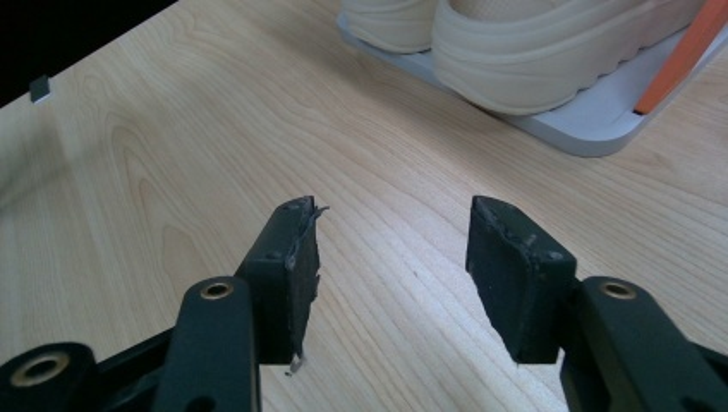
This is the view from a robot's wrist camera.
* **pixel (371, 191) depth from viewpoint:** 220 mm
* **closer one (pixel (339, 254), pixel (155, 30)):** pixel (339, 254)
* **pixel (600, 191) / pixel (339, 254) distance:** 136 mm
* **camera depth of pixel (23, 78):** 427 mm
